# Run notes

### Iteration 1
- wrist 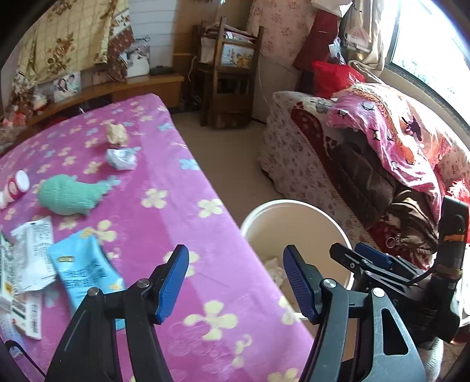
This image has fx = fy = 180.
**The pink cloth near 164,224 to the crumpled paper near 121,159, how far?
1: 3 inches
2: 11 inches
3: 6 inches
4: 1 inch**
3

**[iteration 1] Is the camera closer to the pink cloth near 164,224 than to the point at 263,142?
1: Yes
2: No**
1

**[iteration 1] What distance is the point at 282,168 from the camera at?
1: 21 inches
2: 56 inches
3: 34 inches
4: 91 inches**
3


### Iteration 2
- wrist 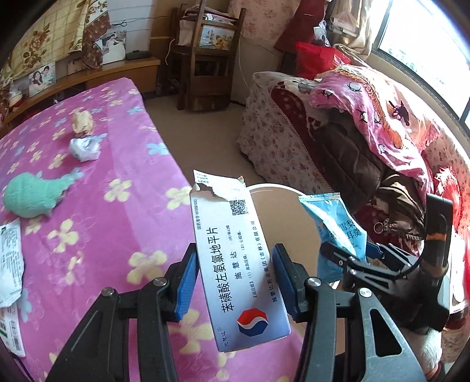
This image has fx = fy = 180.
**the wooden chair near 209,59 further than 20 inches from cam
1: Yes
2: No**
1

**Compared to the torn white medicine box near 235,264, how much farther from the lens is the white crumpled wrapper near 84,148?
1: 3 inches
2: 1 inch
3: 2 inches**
1

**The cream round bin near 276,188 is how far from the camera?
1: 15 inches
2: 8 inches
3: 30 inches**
1

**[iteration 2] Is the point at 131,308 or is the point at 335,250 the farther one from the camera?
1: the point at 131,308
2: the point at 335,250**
2

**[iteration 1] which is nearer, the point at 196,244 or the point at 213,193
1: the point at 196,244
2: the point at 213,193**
1


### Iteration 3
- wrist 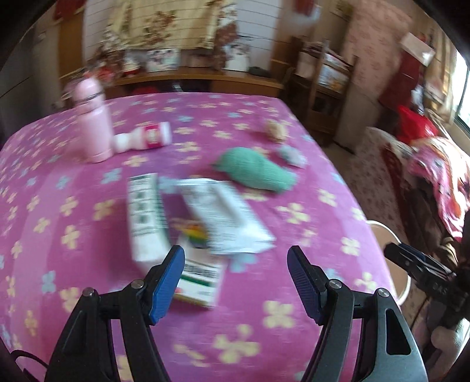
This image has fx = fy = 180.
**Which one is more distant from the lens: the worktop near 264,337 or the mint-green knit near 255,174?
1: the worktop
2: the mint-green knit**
2


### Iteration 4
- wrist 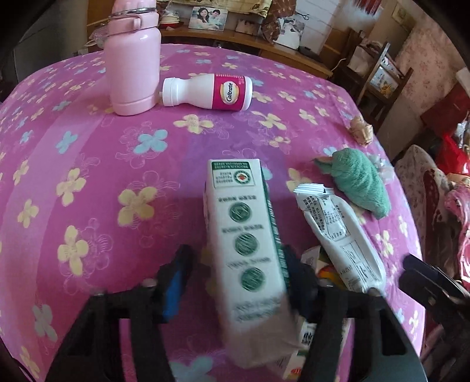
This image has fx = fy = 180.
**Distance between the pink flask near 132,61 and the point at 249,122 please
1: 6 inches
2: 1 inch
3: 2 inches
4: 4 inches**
1

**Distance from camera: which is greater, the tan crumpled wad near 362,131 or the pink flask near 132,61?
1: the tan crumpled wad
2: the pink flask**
1


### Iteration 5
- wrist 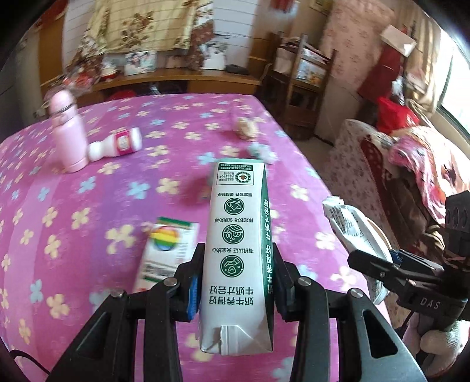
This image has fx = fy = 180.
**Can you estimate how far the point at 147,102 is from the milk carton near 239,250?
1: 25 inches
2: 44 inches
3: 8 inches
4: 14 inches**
1

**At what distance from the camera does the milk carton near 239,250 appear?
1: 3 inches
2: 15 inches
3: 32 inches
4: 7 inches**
1

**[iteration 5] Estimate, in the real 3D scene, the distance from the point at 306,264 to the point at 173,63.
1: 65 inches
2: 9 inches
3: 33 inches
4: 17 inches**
1


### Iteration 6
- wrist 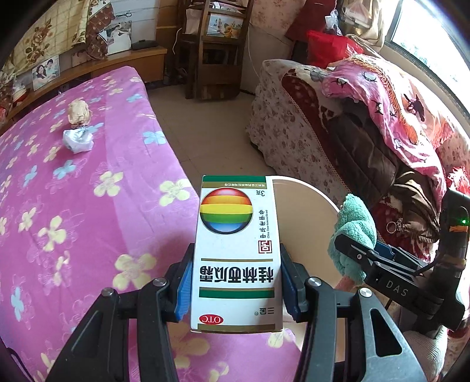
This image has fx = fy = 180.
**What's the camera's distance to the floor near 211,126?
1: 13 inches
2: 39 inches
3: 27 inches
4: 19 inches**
2

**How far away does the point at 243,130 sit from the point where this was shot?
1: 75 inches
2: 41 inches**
2

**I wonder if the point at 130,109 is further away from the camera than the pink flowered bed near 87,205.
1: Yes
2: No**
1

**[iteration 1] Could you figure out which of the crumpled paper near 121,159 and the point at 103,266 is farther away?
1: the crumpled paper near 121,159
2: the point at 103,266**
1

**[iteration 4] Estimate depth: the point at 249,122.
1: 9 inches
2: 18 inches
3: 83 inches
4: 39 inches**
1

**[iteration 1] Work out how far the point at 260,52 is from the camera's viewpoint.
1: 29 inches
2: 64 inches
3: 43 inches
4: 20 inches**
3

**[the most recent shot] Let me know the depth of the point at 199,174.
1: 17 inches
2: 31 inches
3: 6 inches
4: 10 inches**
2

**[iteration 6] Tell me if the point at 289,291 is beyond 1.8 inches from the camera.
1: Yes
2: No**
1

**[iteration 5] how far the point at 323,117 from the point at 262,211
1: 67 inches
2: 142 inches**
1

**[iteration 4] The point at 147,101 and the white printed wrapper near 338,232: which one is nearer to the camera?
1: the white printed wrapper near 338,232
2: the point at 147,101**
1

